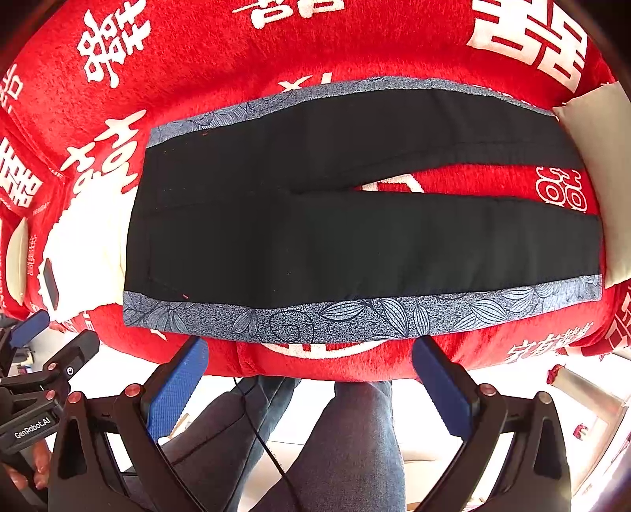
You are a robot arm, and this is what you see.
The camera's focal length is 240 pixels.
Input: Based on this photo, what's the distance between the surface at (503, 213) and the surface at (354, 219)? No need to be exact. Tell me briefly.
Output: ~19 centimetres
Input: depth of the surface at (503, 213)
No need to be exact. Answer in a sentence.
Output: The camera is 22 centimetres from the surface at (503, 213).
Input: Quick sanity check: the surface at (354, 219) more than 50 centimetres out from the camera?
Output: No.
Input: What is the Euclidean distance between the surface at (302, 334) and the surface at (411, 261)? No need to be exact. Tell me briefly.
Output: Approximately 14 centimetres.
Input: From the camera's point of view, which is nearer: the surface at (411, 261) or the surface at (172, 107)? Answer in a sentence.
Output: That's the surface at (411, 261).
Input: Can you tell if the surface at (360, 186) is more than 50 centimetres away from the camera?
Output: No.
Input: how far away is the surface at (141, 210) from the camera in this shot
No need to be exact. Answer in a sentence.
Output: It's 32 centimetres away.
